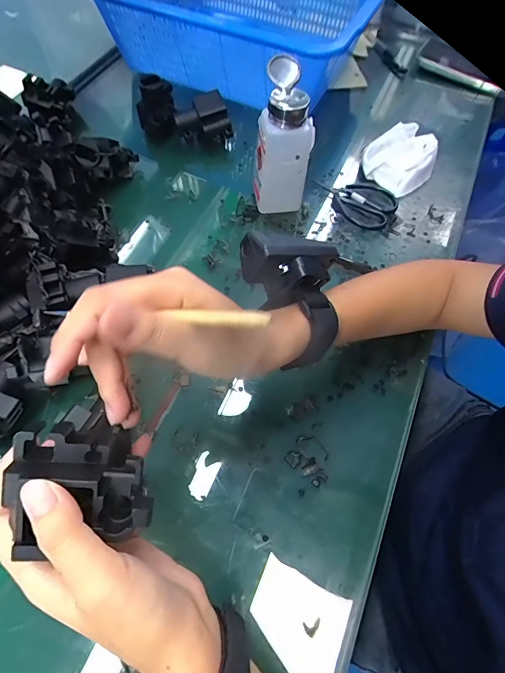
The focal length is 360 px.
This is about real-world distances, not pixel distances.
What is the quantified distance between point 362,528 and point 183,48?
62.8 centimetres

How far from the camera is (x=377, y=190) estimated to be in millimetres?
477

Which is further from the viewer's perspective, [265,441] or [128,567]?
[265,441]

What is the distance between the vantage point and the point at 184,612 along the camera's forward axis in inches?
6.93

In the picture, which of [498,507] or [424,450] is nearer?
[498,507]

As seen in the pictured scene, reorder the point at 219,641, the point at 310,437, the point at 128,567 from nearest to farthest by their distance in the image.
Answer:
the point at 128,567 < the point at 219,641 < the point at 310,437

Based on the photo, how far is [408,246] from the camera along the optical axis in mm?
443

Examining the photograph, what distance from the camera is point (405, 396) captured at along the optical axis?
35.7 centimetres

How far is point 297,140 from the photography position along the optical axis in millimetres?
377

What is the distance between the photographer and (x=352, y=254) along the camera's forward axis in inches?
17.17

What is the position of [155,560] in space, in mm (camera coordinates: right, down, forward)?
(-55, 126, 203)

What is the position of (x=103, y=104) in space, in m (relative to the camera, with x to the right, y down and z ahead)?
(-0.441, -0.685, 1.068)

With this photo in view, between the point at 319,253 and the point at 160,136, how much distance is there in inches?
14.86

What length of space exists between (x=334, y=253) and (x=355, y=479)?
19.7 centimetres

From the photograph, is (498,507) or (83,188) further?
(83,188)

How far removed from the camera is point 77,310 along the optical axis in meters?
0.164

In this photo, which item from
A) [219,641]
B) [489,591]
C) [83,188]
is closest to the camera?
[219,641]

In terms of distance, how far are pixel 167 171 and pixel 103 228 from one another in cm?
21.2

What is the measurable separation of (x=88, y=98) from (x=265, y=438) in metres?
1.192

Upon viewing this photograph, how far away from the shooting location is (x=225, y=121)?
0.480m

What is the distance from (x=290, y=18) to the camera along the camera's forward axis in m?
0.637

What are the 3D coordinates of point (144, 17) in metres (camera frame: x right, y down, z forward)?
(-0.146, -0.434, 0.491)
